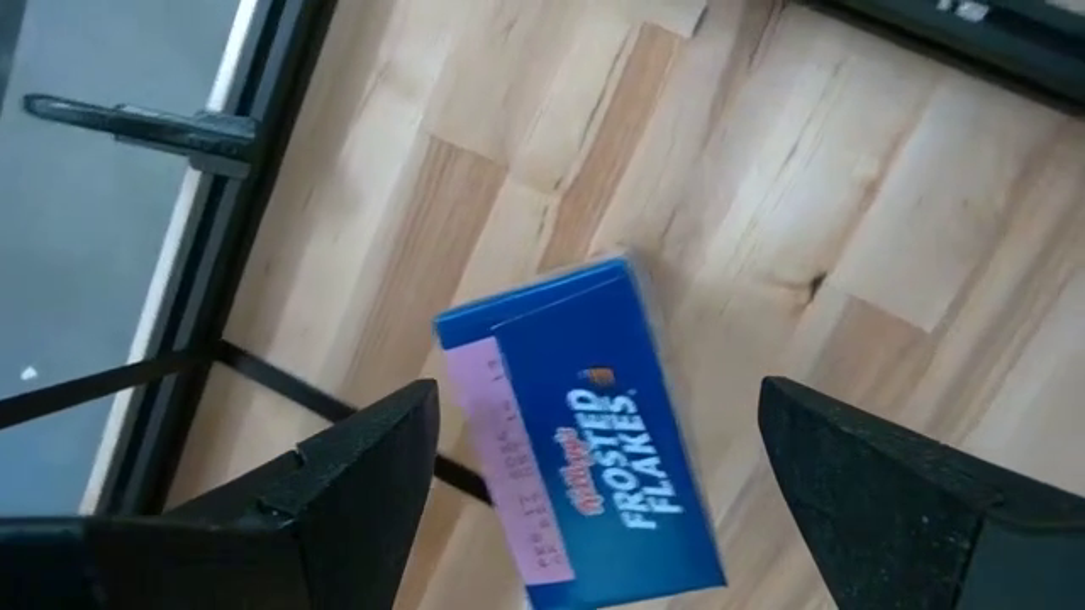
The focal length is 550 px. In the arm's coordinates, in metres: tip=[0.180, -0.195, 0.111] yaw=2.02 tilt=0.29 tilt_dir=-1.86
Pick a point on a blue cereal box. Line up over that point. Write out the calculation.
Blue cereal box: at (555, 371)
Spot straight below the gripper: (607, 396)
Offset right in the image ≈ -0.010 m
Offset up in the image ≈ 0.004 m
Image right, in the arm's axes = (cos(yaw), sin(yaw)) = (cos(2.02), sin(2.02)) = (-0.434, 0.901)
Image up, in the arm's axes = (-sin(yaw), cos(yaw)) = (-0.901, -0.434)
Move = offset right · image right + offset up · image up = -0.010 · (-0.434, 0.901) + 0.004 · (-0.901, -0.434) = (0.001, -0.011) m
New position = tip + move = (0.180, -0.195) + (0.001, -0.011) = (0.181, -0.206) m
Distance to move = √(0.001² + (-0.011)²) = 0.011 m
Lined up before the move (within 0.02 m)? 0.011 < 0.02, so yes
